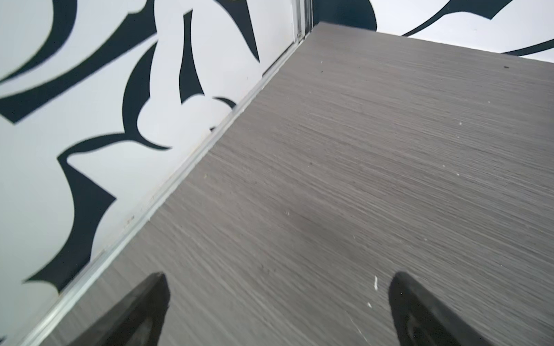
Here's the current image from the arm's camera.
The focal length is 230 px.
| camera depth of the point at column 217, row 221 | 26.8 centimeters. |
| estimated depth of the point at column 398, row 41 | 38.3 centimeters. |
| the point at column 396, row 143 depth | 28.5 centimeters. |
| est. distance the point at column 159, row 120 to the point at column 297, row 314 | 28.3 centimeters. |
